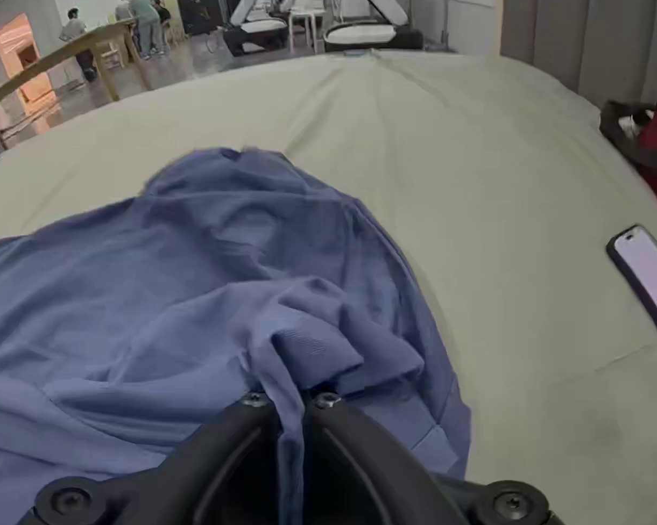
**Question:** Can you tell me which is farther away, point [238, 35] or point [102, 303]?
**Answer:** point [238, 35]

**Question:** I'm wondering how far point [238, 35] is from point [100, 113]. Report lengths in cm. Number only.
**Answer:** 283.5

**Question:** Estimate the distance that separates point [168, 444] and point [102, 303]. Report lengths in cm. Number only.
**Answer:** 10.0

**Question:** Which of point [451, 344] or point [243, 120] is the shorter distance from the camera?
**Answer:** point [451, 344]

**Question:** how far away is point [168, 444] from the camera in this shot
Report lengths in cm. Number only.
**Answer:** 10.6

**Question:** Tell me whether point [487, 322] is closer to the camera than point [100, 113]. Return a boolean.
**Answer:** True

